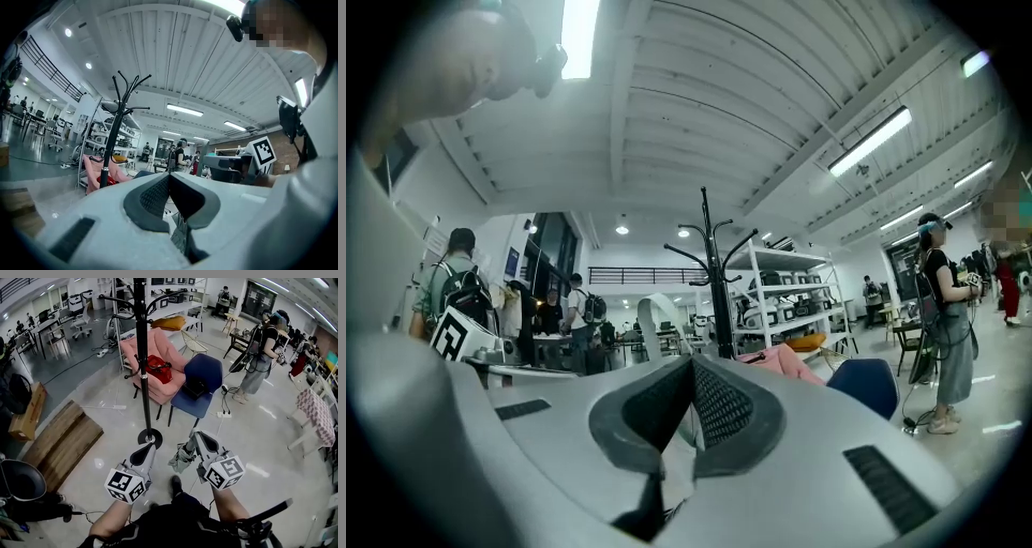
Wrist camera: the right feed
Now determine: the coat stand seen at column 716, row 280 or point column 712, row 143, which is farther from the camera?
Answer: point column 712, row 143
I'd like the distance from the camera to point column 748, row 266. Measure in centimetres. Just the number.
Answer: 223
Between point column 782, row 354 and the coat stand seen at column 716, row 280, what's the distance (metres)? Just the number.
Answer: 1.23
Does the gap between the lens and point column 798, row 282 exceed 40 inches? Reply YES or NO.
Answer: YES
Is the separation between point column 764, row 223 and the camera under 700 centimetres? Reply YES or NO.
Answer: YES
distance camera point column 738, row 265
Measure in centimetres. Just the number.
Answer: 216
